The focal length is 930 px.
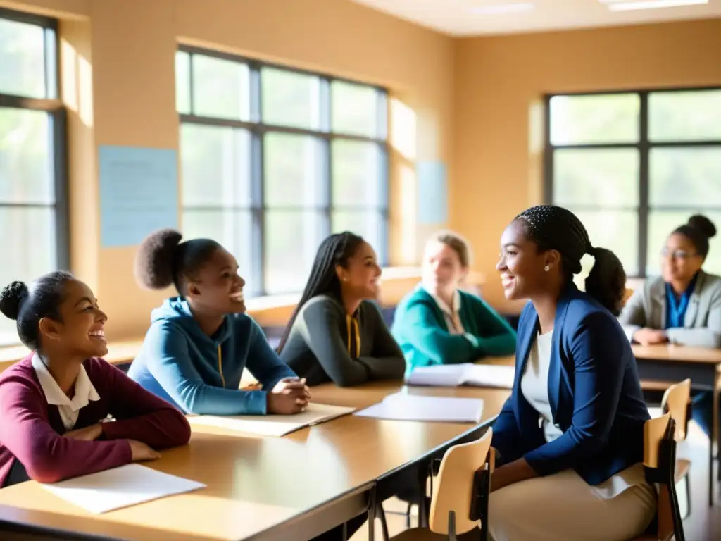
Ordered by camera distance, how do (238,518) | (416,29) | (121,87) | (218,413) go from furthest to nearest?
(416,29) > (121,87) > (218,413) > (238,518)

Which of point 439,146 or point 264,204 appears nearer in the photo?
point 264,204

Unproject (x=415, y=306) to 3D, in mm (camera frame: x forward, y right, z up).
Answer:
(4117, 243, -158)

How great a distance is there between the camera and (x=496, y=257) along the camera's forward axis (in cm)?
848

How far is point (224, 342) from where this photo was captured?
3117 millimetres

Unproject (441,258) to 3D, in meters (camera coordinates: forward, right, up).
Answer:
(4.29, 0.38, 0.06)

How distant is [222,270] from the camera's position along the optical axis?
9.92 ft

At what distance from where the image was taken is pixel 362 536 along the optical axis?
13.1ft

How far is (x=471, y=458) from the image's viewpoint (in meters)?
2.26

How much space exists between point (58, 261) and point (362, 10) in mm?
3358

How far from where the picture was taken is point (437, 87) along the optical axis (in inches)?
327

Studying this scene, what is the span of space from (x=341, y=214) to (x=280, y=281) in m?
1.00

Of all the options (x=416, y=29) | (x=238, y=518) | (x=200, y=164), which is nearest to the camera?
(x=238, y=518)

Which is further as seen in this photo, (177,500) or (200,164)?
(200,164)

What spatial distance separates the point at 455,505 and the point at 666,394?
3.39 ft

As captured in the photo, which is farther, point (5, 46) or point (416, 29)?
point (416, 29)

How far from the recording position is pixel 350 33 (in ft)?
23.1

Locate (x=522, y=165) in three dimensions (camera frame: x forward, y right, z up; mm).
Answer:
(8352, 1463, 949)

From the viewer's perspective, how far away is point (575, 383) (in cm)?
251

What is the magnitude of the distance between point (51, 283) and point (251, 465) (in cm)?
71

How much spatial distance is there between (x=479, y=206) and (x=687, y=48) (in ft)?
7.32

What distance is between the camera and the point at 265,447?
2.50 meters

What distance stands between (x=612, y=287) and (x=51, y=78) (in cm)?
340
